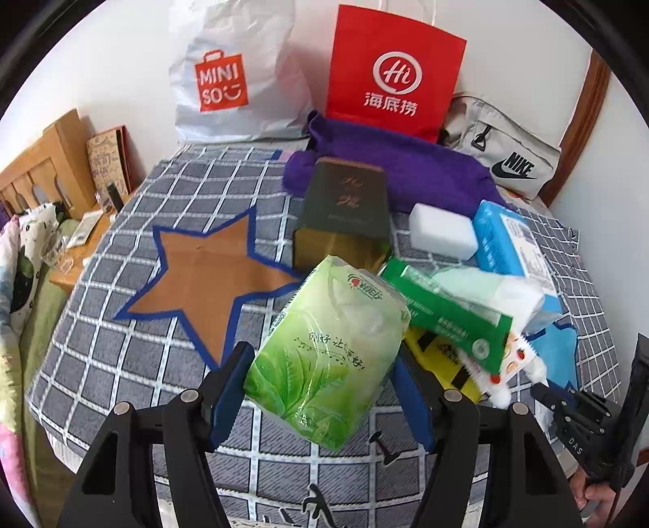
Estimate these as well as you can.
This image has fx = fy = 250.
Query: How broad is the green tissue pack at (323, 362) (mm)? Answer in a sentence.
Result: Edge to edge, the green tissue pack at (323, 362) spans 55 mm.
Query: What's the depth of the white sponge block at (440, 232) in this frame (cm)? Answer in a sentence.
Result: The range from the camera to the white sponge block at (440, 232) is 25.1 cm.
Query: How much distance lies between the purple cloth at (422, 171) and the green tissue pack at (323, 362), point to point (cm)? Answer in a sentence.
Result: A straight line from the purple cloth at (422, 171) to the green tissue pack at (323, 362) would be 39.8 cm long.
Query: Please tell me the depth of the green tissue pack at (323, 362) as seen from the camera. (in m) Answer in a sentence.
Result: In camera coordinates, the green tissue pack at (323, 362) has a depth of 0.097 m.
